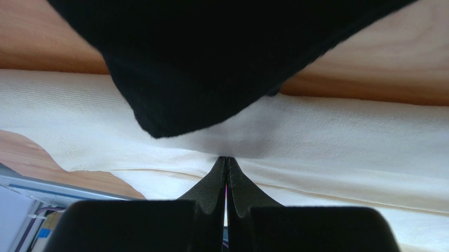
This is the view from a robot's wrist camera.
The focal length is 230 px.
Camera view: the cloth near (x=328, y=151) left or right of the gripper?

right

